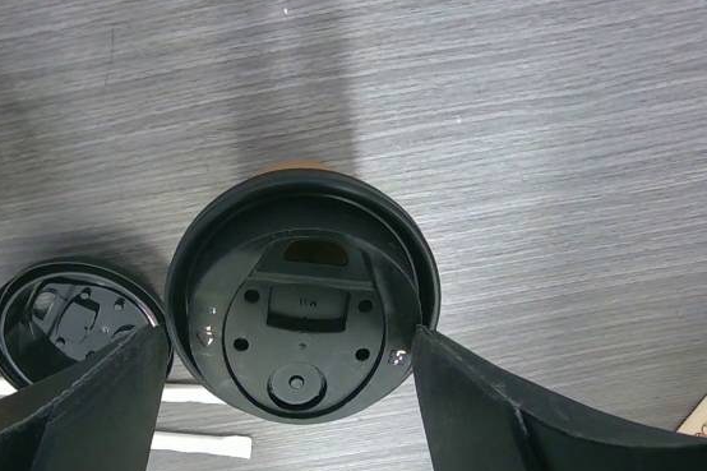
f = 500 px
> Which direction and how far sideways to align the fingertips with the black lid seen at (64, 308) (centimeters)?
My estimate is 12 centimeters to the left.
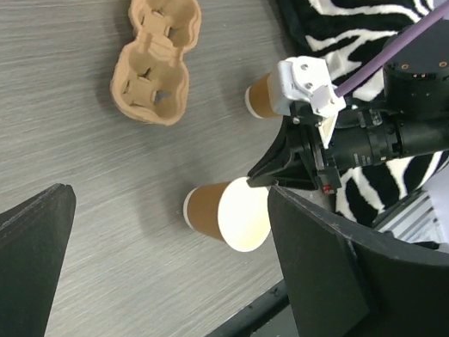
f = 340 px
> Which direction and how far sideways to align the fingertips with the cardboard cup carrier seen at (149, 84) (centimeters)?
My estimate is 3 centimeters to the left.
